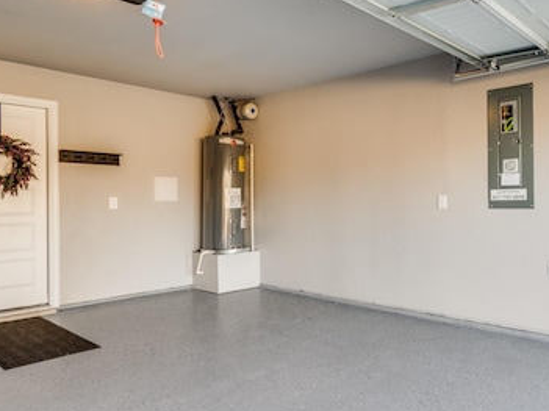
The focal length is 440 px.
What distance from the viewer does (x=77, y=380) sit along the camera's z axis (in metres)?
3.15

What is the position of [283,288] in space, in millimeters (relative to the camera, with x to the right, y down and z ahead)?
(165, 1064, 5700)

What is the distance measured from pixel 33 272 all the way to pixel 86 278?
498 mm

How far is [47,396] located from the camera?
2.93m

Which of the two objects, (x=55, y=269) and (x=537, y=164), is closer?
(x=537, y=164)

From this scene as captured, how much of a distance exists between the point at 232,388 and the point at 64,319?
265cm

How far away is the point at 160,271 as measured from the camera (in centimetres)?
591

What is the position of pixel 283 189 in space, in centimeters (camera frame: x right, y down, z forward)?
(16, -20, 574)

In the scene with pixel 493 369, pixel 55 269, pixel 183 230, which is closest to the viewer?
pixel 493 369

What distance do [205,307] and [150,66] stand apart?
2613 mm

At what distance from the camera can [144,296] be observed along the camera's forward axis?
571 centimetres

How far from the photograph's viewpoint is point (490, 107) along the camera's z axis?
3.57 metres

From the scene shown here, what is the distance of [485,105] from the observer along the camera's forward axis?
3610 millimetres

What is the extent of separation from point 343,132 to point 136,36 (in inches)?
88.6

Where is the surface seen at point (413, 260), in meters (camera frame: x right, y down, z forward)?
(1.41, 0.55, 4.23)

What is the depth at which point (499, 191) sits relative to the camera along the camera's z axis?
351cm

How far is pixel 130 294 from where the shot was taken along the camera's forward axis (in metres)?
5.67

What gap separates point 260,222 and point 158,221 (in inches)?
49.9

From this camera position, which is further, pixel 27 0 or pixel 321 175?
pixel 321 175

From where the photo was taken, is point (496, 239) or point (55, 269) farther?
point (55, 269)

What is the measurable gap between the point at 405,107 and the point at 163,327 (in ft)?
10.3

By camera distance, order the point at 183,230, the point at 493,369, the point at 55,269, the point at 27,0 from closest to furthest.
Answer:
the point at 493,369 → the point at 27,0 → the point at 55,269 → the point at 183,230

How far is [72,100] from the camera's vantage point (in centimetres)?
530
